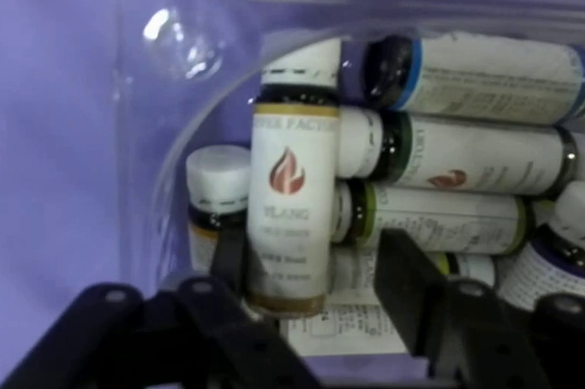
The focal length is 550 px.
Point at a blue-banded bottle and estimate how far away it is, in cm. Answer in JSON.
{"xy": [505, 76], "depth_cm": 15.4}
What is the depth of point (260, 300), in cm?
15.8
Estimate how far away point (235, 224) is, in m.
0.162
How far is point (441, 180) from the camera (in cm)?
16.3
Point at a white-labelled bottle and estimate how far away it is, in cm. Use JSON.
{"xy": [287, 204], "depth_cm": 14.8}
